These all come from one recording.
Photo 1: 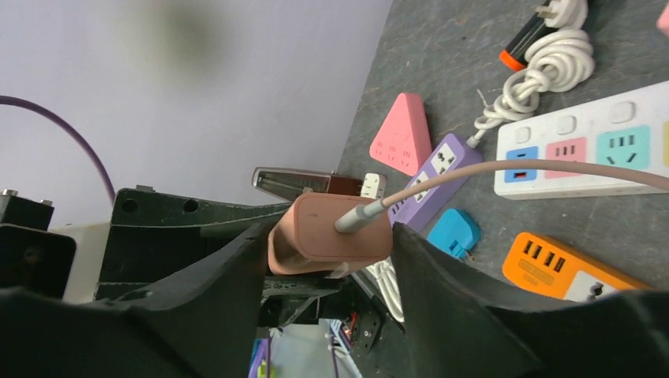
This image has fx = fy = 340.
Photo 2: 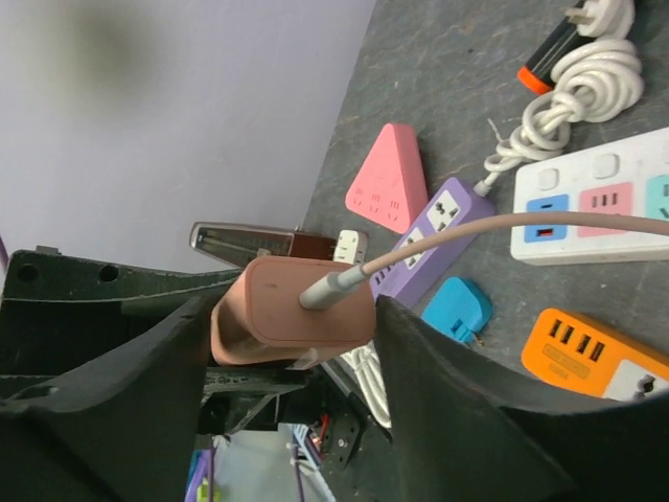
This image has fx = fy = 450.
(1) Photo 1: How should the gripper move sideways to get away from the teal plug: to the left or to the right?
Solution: Left
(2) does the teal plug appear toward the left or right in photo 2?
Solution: Right
